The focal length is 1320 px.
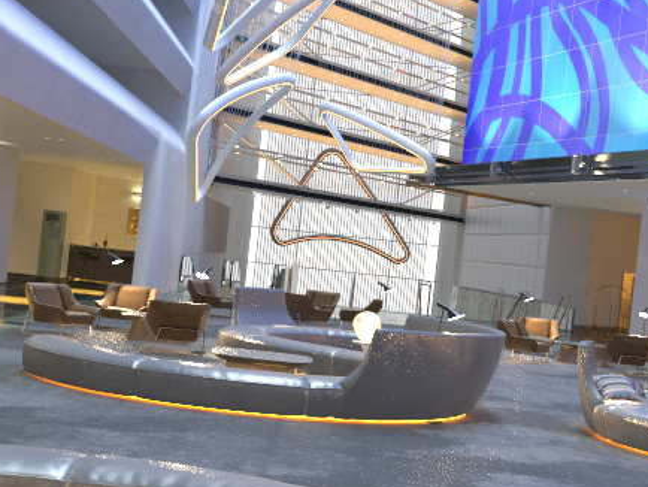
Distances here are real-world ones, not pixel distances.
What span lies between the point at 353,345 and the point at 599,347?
5649mm

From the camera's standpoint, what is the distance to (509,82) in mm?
40894

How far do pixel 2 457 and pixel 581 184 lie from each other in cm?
3000

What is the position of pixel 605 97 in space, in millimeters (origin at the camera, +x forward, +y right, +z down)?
(34976, 7455, -3854)

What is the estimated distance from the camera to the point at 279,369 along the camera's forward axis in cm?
1540

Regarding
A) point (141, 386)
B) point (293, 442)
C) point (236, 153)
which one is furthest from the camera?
point (236, 153)

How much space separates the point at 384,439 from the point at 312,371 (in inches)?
205

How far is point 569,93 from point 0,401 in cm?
2721

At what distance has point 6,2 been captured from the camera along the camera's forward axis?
19.1 metres

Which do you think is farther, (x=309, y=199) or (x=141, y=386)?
(x=309, y=199)

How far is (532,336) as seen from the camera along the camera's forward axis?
2587cm

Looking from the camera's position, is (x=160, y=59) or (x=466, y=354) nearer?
(x=466, y=354)

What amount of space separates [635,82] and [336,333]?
15148mm

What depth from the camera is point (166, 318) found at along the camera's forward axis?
1884 centimetres

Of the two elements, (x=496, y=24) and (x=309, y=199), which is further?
(x=309, y=199)

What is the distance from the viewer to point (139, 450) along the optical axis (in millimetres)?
10332

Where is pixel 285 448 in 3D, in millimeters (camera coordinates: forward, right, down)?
(11198, -321, 1737)

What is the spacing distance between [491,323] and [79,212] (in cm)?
1383

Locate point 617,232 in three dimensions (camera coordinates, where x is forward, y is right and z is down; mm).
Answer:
(49692, 11041, -421)

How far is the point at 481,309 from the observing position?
57273 mm

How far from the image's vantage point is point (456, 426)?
14008mm

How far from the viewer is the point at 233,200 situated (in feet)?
201

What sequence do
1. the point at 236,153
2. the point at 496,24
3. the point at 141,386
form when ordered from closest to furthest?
the point at 141,386, the point at 496,24, the point at 236,153
